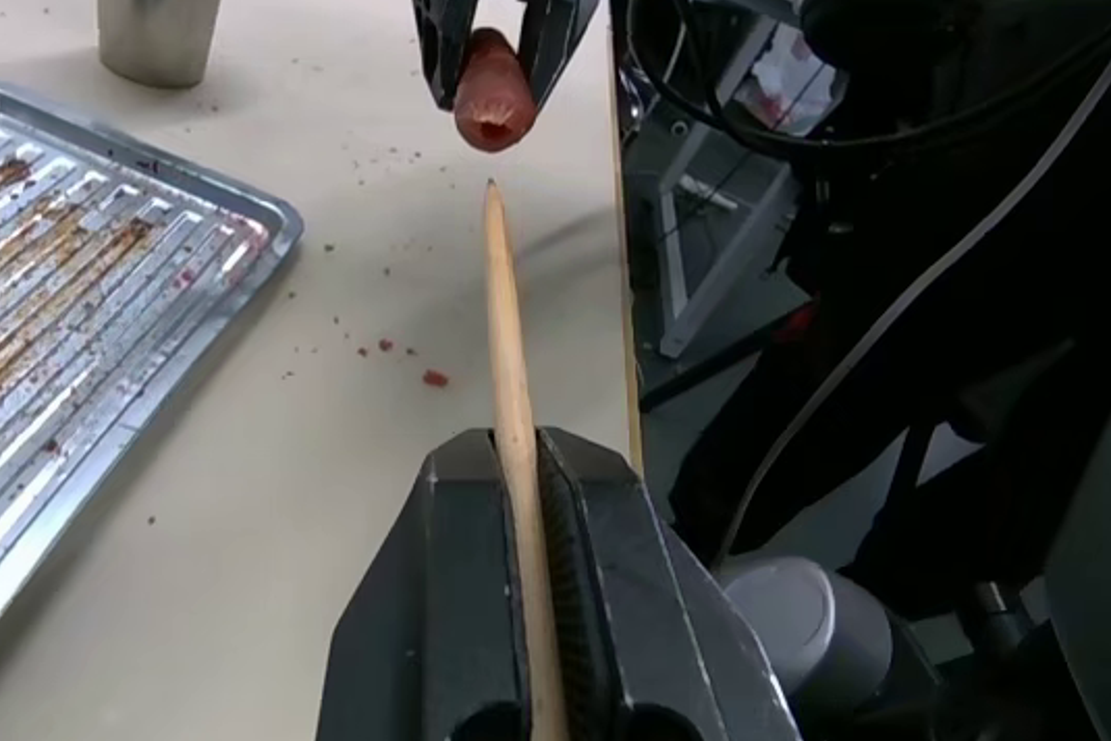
Question: From this photo, how wide is the sausage? Measure in cm.
Answer: 1.7 centimeters

Question: hey which is further back, the sausage or the tray
Answer: The tray

